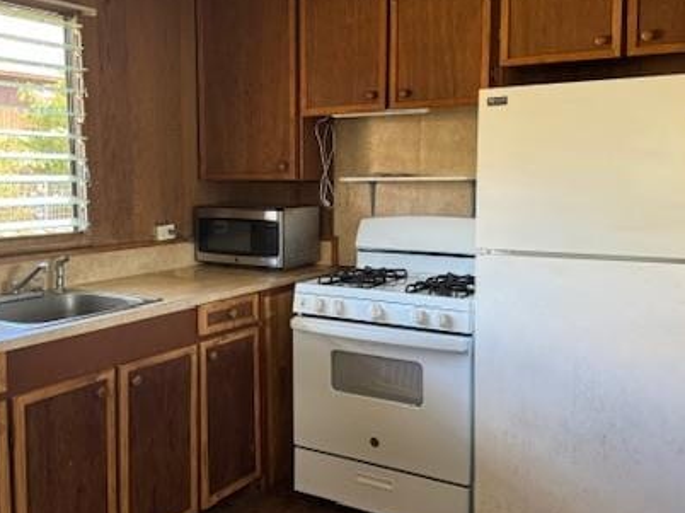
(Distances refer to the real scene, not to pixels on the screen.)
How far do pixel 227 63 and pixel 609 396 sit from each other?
6.97 ft

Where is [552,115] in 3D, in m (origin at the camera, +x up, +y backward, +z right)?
(0.45, -2.46, 0.65)

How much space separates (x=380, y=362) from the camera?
2.88 metres

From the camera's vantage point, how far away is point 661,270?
2.36 m

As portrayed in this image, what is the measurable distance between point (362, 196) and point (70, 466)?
1.82 meters

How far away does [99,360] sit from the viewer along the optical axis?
2.34 m

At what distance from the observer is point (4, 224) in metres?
2.62

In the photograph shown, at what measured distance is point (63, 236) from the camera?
286 centimetres

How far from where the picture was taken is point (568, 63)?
9.75 ft

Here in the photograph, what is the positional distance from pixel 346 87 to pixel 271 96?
367 mm

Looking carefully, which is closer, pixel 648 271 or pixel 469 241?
pixel 648 271

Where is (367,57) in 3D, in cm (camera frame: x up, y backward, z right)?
(82, -316, 10)

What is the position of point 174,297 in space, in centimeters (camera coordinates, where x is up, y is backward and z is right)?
(-15, -268, -60)

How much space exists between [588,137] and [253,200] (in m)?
1.80

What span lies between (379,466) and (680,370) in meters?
1.11

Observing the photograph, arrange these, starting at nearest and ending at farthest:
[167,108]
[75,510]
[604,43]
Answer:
[75,510], [604,43], [167,108]

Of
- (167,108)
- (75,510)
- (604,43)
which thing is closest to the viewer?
(75,510)

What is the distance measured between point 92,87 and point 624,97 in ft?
6.30

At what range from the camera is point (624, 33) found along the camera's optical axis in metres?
2.70

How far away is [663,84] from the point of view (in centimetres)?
231

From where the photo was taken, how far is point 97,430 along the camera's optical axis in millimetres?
2360

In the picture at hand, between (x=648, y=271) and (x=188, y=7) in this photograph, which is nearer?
(x=648, y=271)

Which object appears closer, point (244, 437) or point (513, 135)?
point (513, 135)
